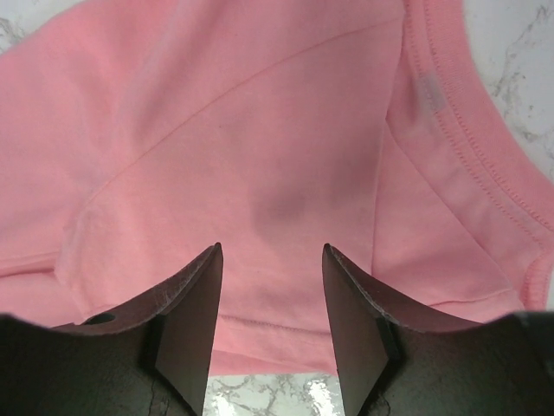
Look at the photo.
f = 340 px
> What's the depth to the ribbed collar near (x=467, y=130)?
Looks like 6.0 inches.
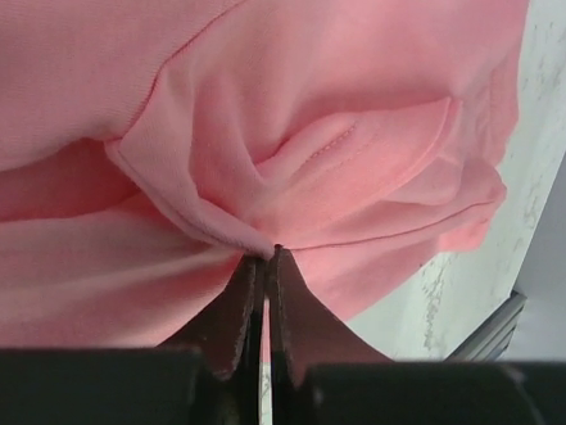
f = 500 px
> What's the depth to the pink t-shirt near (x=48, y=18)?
Looks like 3.6 inches.
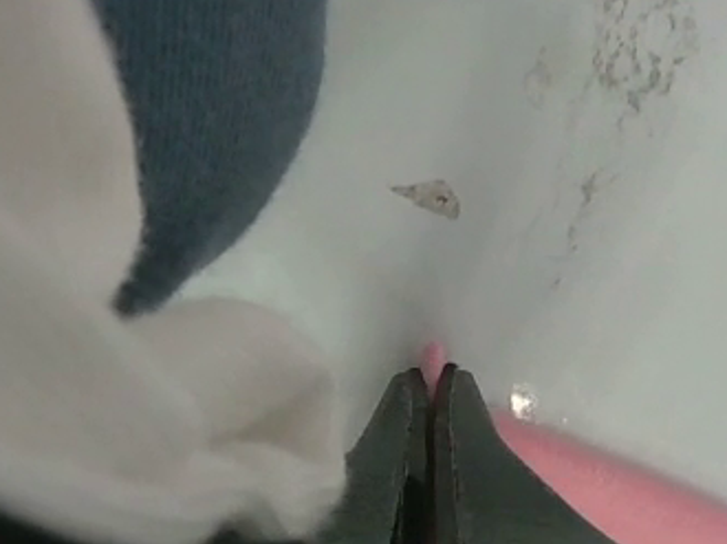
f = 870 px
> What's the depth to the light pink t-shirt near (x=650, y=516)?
Looks like 6.2 inches.
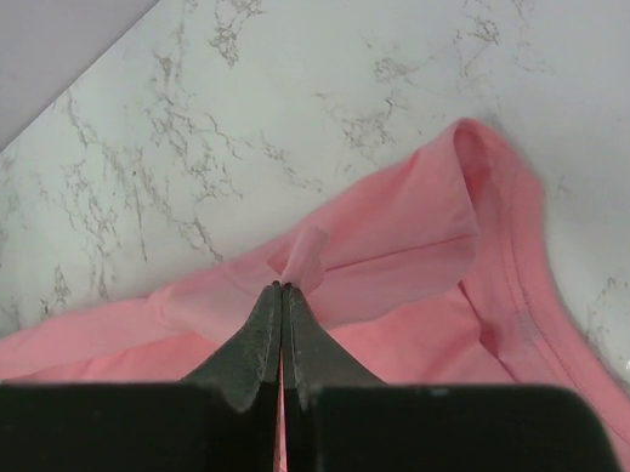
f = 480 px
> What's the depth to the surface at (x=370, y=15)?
Looks like 13.5 inches.
